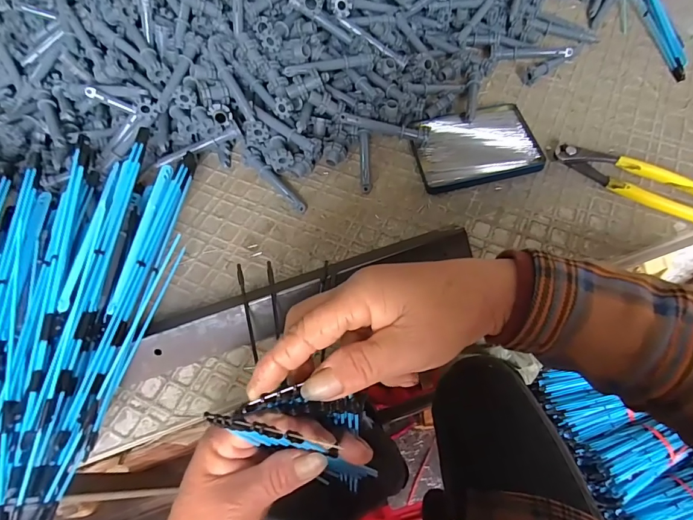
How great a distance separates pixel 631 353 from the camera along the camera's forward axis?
0.195 meters

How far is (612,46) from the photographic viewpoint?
1.546 feet

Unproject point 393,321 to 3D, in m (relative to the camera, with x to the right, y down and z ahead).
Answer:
(0.024, 0.030, 0.194)

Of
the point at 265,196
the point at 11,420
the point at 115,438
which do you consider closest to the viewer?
the point at 11,420

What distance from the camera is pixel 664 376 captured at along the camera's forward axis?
19.2 cm

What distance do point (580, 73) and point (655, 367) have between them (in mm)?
408

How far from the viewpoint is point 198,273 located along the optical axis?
1.302 ft

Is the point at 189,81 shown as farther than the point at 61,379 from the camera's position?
Yes

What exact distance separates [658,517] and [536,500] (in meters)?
0.555

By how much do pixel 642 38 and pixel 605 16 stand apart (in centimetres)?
5.8

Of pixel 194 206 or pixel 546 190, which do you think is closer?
pixel 546 190

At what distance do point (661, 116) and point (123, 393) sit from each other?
602mm

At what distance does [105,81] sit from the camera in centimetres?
45.0

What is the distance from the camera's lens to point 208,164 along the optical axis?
1.519 ft

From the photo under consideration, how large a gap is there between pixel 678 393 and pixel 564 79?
1.313ft

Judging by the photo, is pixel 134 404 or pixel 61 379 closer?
pixel 61 379

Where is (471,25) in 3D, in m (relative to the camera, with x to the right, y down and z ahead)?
(0.158, -0.294, 0.482)

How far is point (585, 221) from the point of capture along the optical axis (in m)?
0.364

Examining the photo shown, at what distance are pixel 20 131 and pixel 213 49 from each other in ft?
0.715

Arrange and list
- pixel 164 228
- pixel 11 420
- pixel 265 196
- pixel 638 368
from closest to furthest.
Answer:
pixel 638 368, pixel 11 420, pixel 164 228, pixel 265 196

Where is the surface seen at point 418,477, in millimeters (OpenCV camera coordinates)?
(175, 521, 938)

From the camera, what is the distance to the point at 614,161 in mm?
379

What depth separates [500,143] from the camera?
0.413 m
